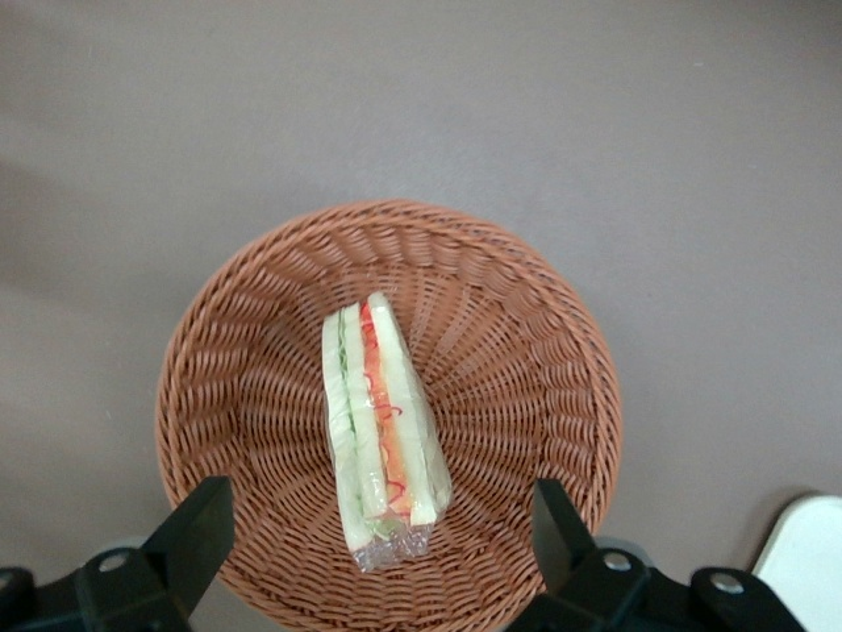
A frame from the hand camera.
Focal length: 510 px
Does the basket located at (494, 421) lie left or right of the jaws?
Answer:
The answer is right.
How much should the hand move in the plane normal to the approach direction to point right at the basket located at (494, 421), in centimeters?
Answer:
You'd move 6.2 cm right and 4.9 cm down.
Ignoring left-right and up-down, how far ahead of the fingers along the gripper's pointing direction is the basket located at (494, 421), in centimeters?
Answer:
The basket located at (494, 421) is 18.9 cm ahead.
